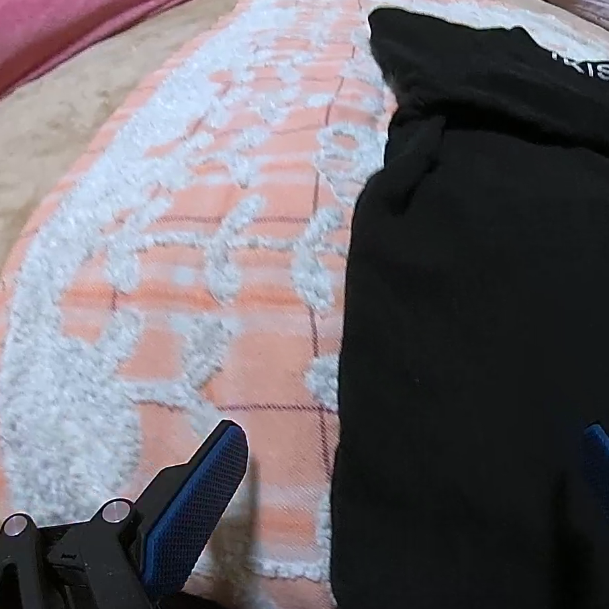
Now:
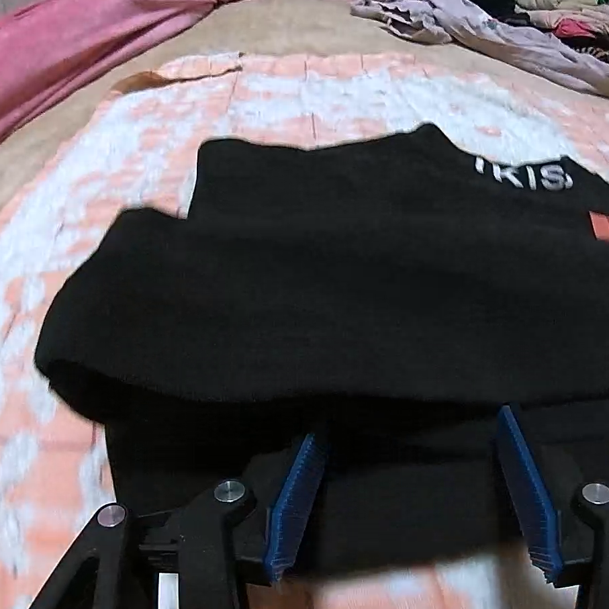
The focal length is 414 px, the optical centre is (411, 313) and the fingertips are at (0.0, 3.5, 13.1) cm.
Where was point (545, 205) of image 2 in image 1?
[599, 83]
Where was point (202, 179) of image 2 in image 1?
[378, 27]
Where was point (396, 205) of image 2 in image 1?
[508, 56]
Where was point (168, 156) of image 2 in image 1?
[327, 25]
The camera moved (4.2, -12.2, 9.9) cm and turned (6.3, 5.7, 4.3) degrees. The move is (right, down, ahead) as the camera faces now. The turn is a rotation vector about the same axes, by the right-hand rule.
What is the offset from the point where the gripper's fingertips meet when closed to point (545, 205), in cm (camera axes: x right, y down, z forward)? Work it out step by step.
Match in image 1: (599, 83)
Lens distortion: too large to triangulate
Depth: about 26.0 cm
Right of the camera: about 9.0 cm
Down from the camera: about -7.2 cm
From the fingertips = (right, down, depth) - fingertips = (9.0, -7.2, 26.0) - (0.0, 3.5, 13.1) = (9.0, -10.7, 12.9) cm
Between the fingers? no
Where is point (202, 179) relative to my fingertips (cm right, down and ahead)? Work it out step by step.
Match in image 1: (378, 27)
Lens distortion: too large to triangulate
Depth: about 19.1 cm
Right of the camera: about -11.1 cm
Down from the camera: about -7.1 cm
From the fingertips = (right, down, depth) - fingertips = (-11.1, -7.1, 19.1) - (0.0, 3.5, 13.1) = (-11.1, -10.6, 6.0) cm
Between the fingers? no
